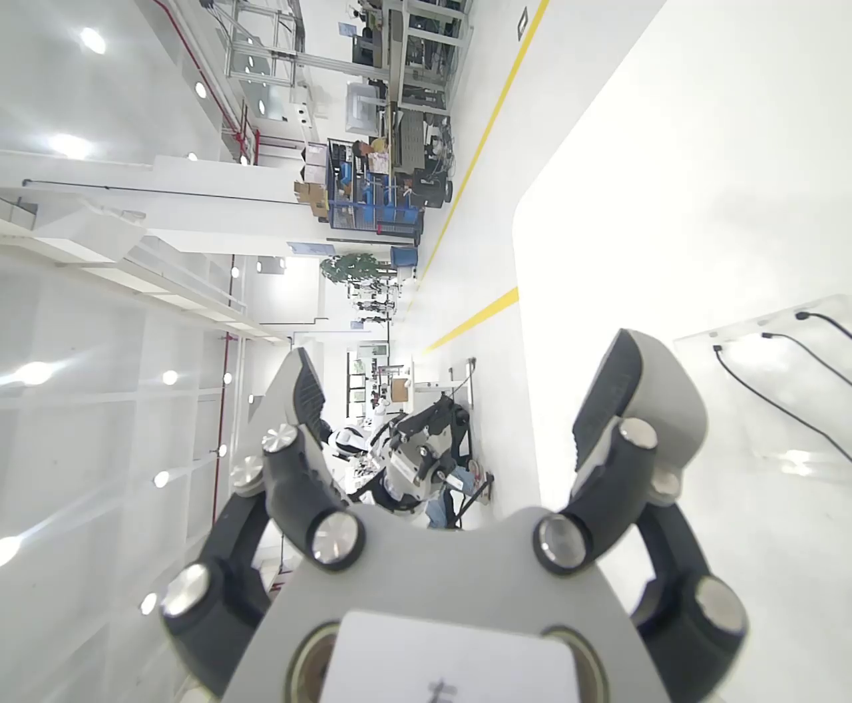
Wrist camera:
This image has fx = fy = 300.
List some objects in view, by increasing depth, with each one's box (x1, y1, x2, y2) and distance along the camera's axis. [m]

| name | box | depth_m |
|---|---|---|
| cardboard box | [390, 378, 408, 403] | 3.026 |
| metal frame rack | [208, 0, 473, 115] | 3.052 |
| cardboard box | [294, 181, 328, 218] | 4.630 |
| cardboard box | [304, 164, 326, 186] | 4.668 |
| cardboard box | [304, 144, 327, 167] | 4.669 |
| blue bin | [340, 162, 352, 185] | 4.703 |
| metal frame rack | [326, 139, 422, 238] | 4.817 |
| blue bin | [391, 247, 418, 267] | 5.555 |
| green potted plant | [320, 254, 387, 283] | 5.673 |

